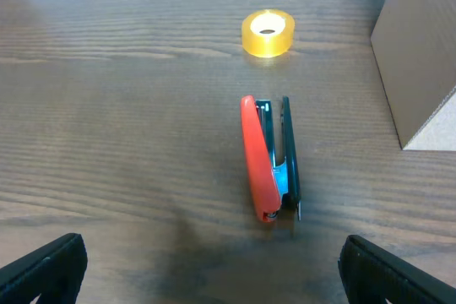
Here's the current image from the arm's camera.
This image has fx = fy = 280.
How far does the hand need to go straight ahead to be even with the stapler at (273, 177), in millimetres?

85 mm.

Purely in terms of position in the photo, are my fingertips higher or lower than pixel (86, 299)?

Higher.

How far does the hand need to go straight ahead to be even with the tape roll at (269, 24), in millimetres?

235 mm.

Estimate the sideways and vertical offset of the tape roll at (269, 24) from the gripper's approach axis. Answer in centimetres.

6.0 cm right and 6.7 cm up.

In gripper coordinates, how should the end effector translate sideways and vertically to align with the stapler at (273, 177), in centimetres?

4.2 cm right and 2.3 cm down.

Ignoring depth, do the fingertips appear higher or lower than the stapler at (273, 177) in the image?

Lower.

